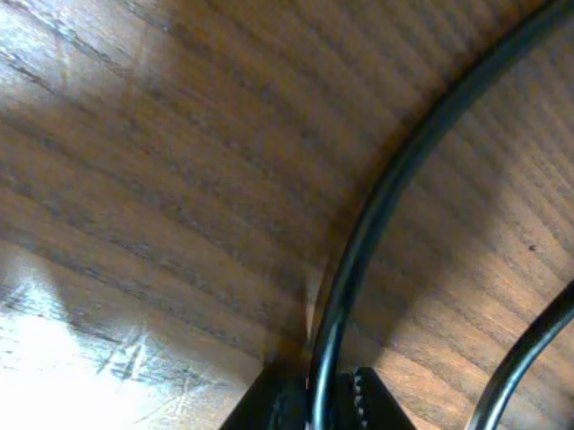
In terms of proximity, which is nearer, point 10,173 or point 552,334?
point 10,173

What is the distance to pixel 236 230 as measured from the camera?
7.7cm

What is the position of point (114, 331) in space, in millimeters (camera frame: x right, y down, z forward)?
(-29, 19, 81)

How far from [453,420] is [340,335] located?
2.13 inches

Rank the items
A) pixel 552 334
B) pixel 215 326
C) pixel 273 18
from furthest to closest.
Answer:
1. pixel 552 334
2. pixel 215 326
3. pixel 273 18

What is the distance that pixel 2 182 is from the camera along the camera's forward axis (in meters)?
0.07

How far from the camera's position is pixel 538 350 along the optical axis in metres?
0.11

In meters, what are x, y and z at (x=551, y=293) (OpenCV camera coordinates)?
(0.060, 0.018, 0.104)

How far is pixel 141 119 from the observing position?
66mm

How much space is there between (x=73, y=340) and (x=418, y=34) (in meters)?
0.07

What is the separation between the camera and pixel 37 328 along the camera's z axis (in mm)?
77

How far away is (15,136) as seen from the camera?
0.207 feet

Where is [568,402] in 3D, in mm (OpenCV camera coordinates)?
(80, 53, 128)

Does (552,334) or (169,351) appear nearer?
(169,351)

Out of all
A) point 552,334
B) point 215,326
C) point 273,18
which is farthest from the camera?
point 552,334

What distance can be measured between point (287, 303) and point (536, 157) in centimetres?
5.3

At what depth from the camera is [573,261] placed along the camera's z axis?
0.329ft

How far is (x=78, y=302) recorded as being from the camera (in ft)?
0.25

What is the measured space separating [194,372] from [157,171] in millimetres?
40

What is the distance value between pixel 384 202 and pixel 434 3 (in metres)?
0.03

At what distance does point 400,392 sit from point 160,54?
3.41 inches

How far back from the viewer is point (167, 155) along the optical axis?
0.07 meters

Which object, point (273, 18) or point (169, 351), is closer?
point (273, 18)
